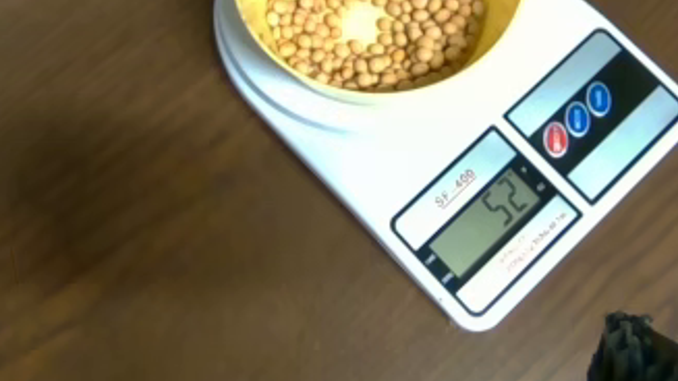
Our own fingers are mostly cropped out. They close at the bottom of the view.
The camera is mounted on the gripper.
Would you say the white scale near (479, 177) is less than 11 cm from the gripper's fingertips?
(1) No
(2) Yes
(1)

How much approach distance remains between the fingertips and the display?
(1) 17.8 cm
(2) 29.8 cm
(1)

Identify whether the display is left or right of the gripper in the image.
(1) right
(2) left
(1)

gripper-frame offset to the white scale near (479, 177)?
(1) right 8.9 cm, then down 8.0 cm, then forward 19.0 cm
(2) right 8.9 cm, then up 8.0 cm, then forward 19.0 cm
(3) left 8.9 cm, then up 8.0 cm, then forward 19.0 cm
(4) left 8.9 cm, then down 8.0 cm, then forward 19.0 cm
(1)

